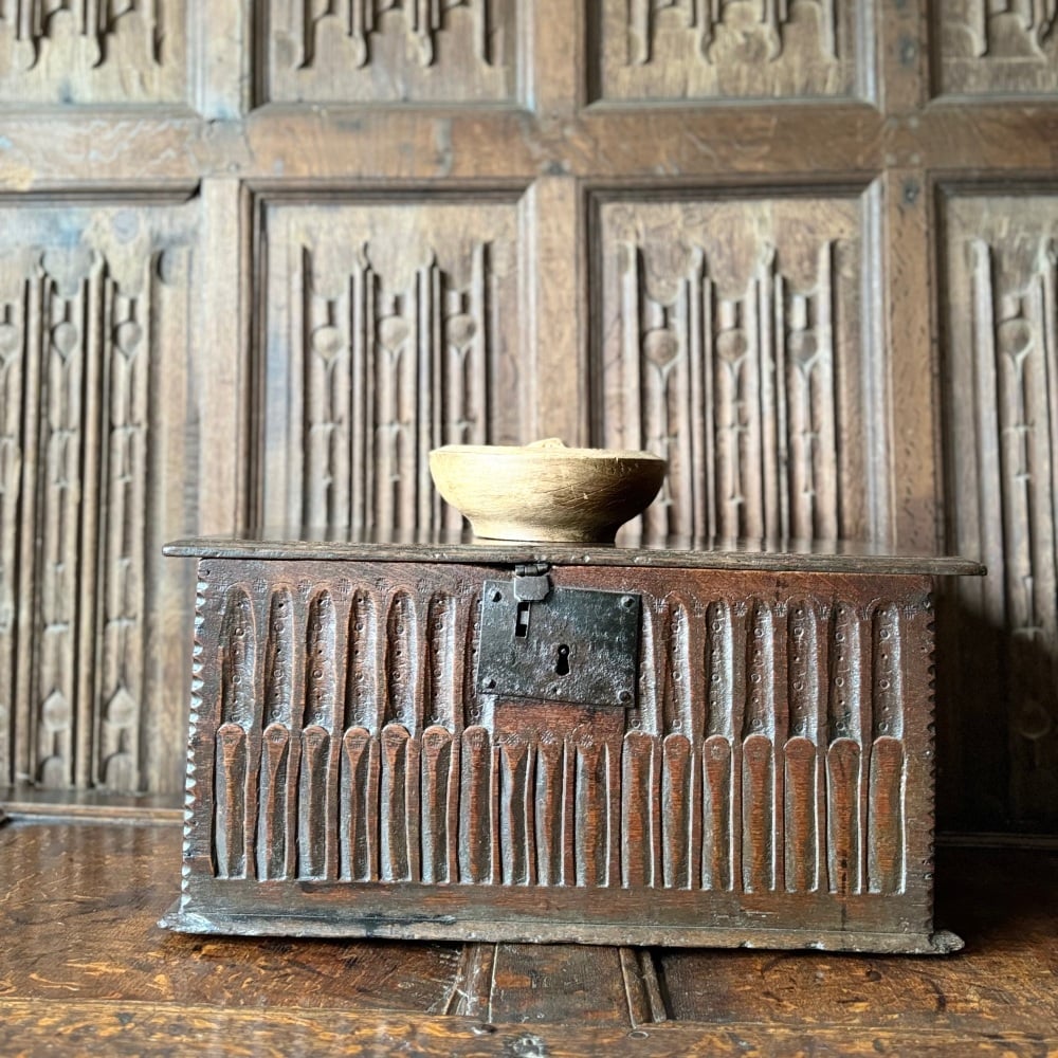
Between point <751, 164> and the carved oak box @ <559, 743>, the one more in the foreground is the carved oak box @ <559, 743>.
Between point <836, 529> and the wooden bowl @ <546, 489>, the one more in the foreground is the wooden bowl @ <546, 489>.
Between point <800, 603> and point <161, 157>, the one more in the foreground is point <800, 603>.
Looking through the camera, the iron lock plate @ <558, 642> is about 1.25 metres away.
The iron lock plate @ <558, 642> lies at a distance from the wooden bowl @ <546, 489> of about 0.12 metres.
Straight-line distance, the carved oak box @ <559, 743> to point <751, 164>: 0.64 metres.
